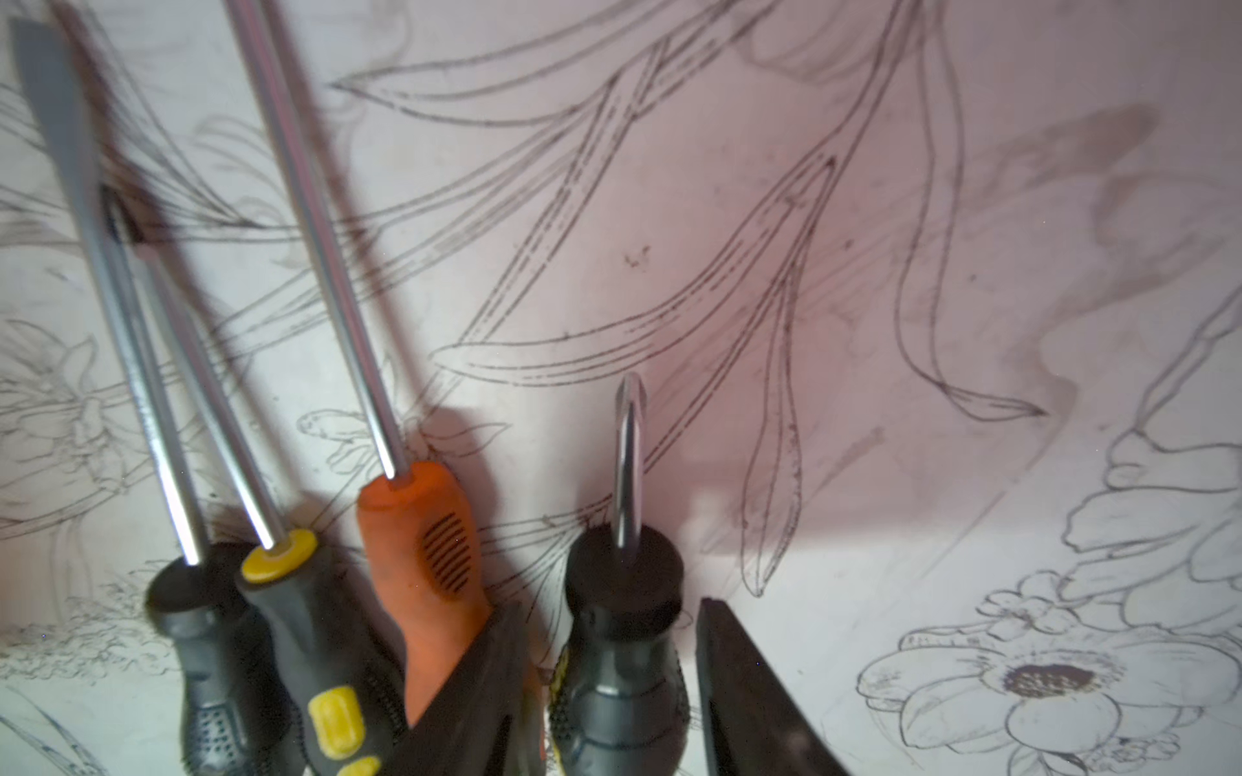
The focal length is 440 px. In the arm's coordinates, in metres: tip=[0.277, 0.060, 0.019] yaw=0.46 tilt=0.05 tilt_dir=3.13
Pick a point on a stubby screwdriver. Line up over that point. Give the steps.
Stubby screwdriver: pixel (621, 672)
Spot straight below the gripper: (613, 630)
Error right in the picture ~ 0.002 m
Error up in the picture ~ -0.002 m
Picture right, in the arm's axes = (cos(yaw), sin(yaw)) = (cos(0.46), sin(0.46)) = (0.896, 0.444)
Picture up, in the arm's axes = (-sin(yaw), cos(yaw)) = (-0.444, 0.896)
Move = error right * picture right + error up * picture up = 0.002 * (0.896, 0.444) + (-0.002) * (-0.444, 0.896) = (0.003, -0.001) m
Goal = tip + move = (0.277, 0.060) + (0.003, -0.001) = (0.280, 0.059) m
Length of the move = sqrt(0.003**2 + (-0.001)**2) = 0.003 m
Lined up before moving (within 0.02 m)? 0.003 < 0.02, so yes
